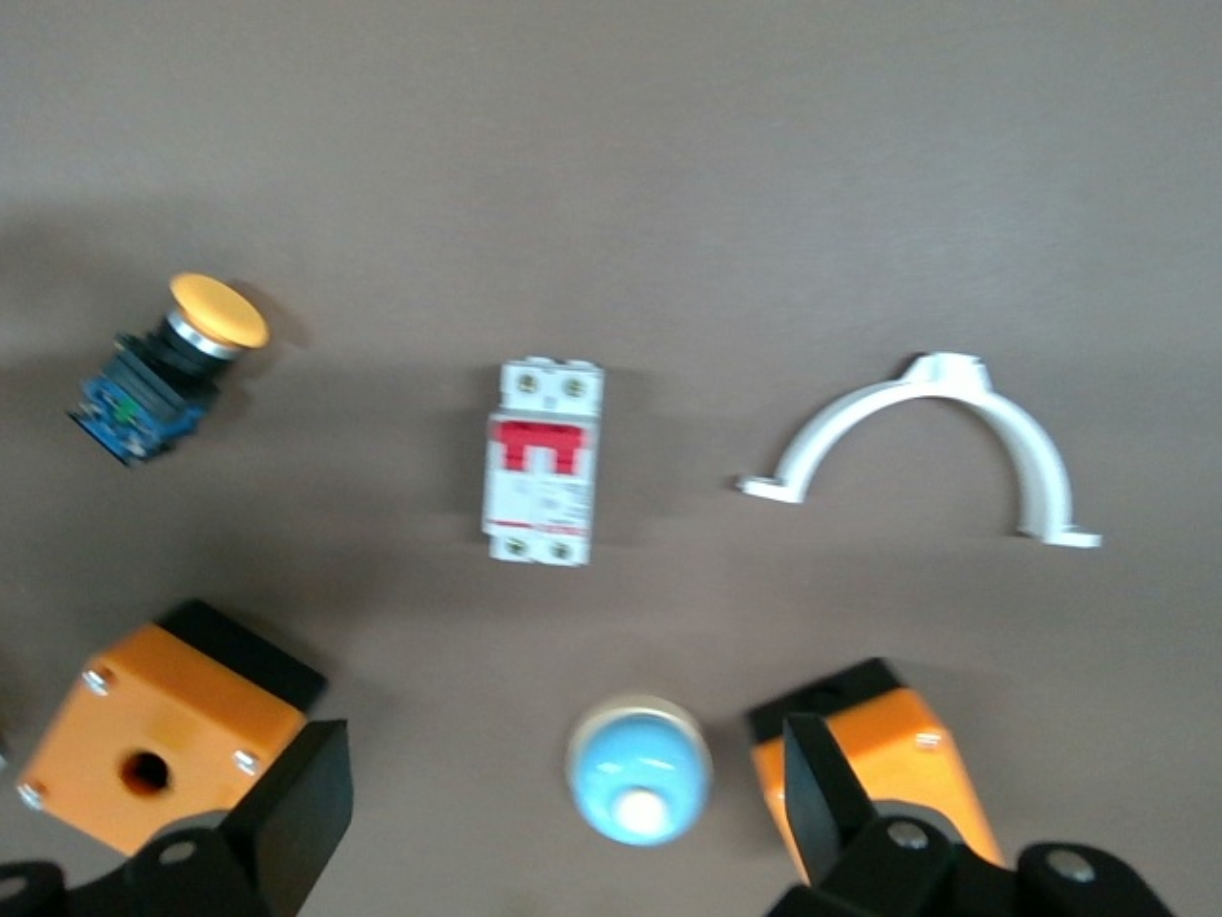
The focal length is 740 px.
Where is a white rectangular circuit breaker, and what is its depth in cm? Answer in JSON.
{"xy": [545, 425], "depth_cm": 25.8}
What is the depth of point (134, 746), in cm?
28.2
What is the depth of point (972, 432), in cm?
32.2
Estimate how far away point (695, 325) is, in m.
0.316
